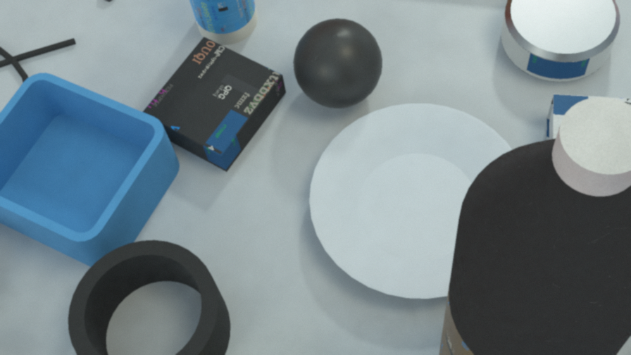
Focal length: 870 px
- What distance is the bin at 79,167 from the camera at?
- Around 66.5 cm.
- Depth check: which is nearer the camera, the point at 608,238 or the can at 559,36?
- The nearer one is the point at 608,238.
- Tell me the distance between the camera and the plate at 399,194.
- About 63.1 cm.
